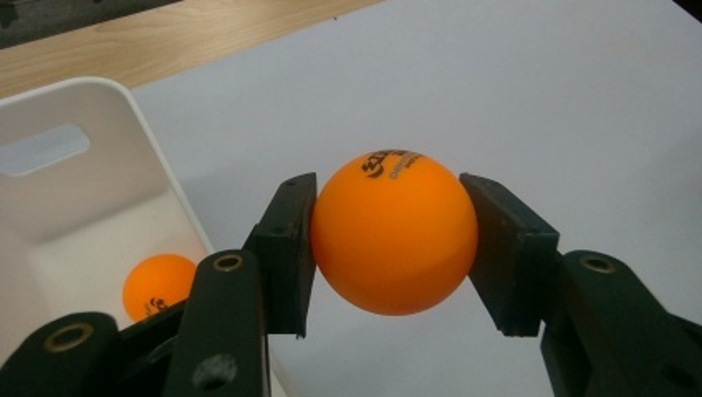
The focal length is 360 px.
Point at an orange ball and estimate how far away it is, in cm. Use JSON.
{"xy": [393, 232], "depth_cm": 7.8}
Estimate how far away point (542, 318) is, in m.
0.078
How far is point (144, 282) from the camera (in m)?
0.181
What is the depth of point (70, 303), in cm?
20.6
